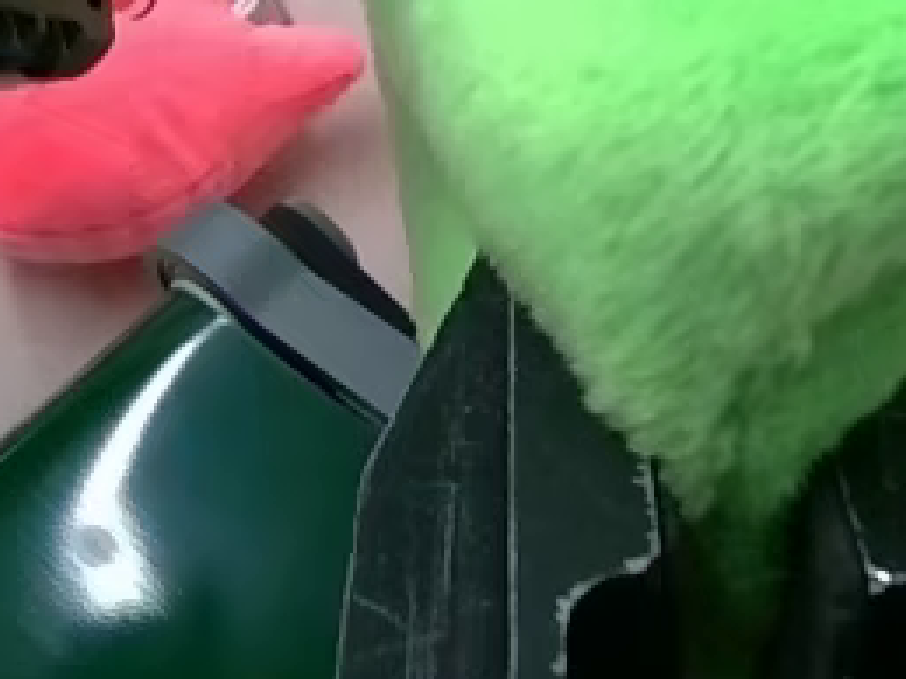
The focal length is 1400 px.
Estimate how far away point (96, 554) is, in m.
0.21
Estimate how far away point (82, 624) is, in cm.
20.2
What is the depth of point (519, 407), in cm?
6.8
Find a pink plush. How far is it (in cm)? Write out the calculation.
Pixel: (75, 169)
Opposite edges: (1, 246), (229, 5)
Size in pixels = √((229 - 1)² + (246 - 5)²) = 332 px
Real size ≈ 7.3 cm
Depth = focal length × real size / size in pixels = 1400 × 7.3 / 332 = 30.8 cm
